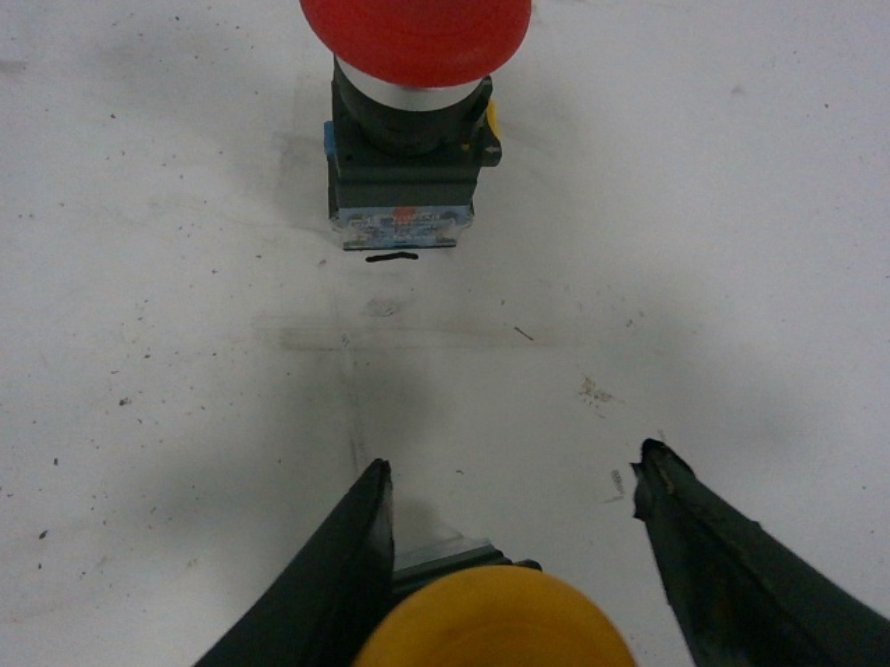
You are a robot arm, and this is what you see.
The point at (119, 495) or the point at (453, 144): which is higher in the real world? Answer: point at (453, 144)
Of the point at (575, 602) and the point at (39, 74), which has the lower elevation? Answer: point at (39, 74)
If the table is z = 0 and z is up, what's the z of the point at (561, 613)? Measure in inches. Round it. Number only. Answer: 3
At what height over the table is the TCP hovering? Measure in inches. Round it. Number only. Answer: 2
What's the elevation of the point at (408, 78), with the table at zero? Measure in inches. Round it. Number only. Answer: 3
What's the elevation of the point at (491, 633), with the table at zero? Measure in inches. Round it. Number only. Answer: 3
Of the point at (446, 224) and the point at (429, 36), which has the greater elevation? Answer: point at (429, 36)
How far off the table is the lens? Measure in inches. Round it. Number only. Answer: 6
